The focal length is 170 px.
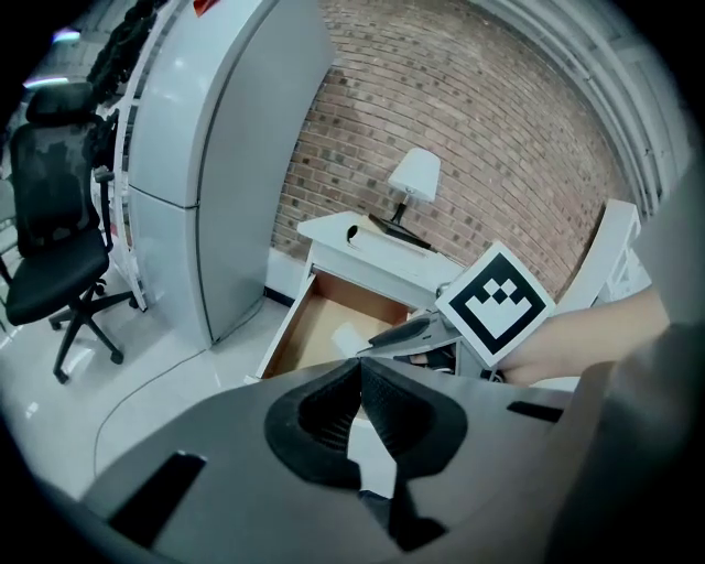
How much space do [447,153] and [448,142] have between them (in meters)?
0.060

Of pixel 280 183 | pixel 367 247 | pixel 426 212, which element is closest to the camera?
pixel 367 247

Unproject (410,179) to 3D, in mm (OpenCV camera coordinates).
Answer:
(213, -394, 574)

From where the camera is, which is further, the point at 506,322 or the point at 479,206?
the point at 479,206

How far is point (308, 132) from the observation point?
681mm

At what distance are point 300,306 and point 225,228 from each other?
0.445 metres

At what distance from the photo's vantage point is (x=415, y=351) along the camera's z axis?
140 mm

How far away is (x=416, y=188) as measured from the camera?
0.574 metres

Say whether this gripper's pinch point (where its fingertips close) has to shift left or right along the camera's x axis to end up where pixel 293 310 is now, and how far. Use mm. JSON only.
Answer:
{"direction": "left", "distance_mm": 150}

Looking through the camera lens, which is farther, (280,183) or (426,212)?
(426,212)

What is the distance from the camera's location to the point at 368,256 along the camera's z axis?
1.041 ft

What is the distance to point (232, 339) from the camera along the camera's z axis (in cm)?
75.5

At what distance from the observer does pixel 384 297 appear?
465 millimetres

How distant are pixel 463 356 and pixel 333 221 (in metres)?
0.435

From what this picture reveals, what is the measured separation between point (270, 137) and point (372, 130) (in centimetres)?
48.3

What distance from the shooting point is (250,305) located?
95.4 cm

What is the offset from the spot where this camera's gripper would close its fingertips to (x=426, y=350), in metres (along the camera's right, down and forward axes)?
(0.054, 0.008, 0.022)

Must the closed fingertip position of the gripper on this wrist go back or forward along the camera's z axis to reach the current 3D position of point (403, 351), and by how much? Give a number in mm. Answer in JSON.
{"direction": "forward", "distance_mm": 39}

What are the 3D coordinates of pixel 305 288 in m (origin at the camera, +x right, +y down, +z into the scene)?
(-0.125, 0.020, 0.408)

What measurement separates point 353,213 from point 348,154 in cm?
30.7

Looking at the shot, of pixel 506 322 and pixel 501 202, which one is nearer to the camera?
pixel 506 322

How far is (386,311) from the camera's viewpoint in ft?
1.647

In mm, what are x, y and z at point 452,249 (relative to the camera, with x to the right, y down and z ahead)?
(553, -176, 870)

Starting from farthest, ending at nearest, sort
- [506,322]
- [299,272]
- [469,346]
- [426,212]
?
1. [299,272]
2. [426,212]
3. [469,346]
4. [506,322]

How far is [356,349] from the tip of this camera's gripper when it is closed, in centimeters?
10.0

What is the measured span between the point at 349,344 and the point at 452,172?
94.1 cm

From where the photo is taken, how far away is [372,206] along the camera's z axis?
827mm
